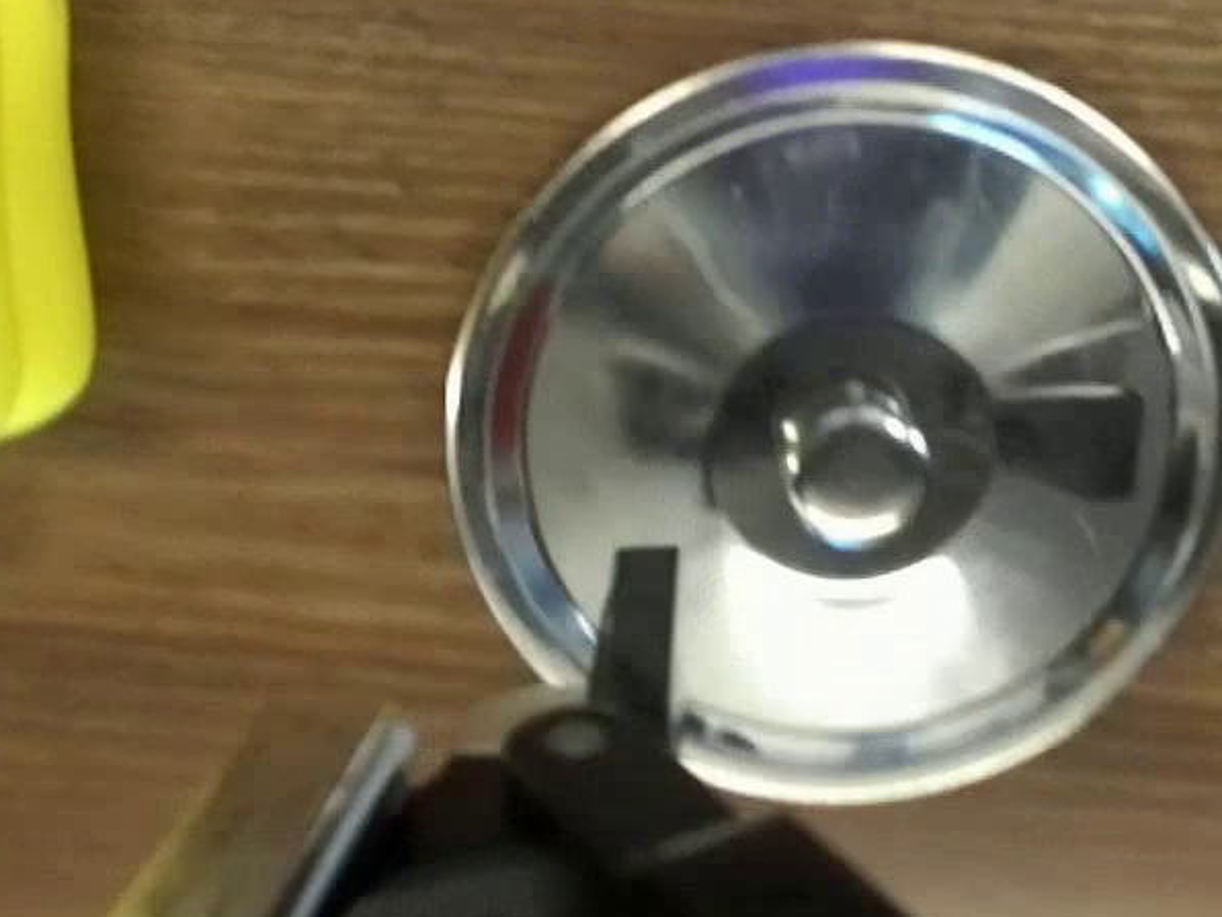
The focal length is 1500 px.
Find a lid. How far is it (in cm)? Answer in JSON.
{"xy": [849, 357], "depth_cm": 19.2}
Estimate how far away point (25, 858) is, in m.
0.218
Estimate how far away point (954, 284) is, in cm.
19.0
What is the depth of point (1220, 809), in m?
0.216
